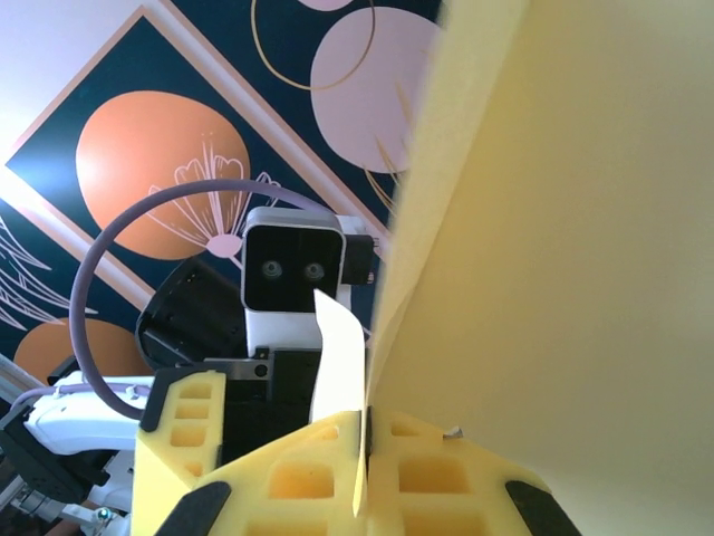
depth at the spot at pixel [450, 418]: 16 cm.
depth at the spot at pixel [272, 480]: 7 cm.
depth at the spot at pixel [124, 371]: 75 cm.
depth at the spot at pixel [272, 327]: 21 cm.
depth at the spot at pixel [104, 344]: 74 cm.
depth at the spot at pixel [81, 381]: 41 cm.
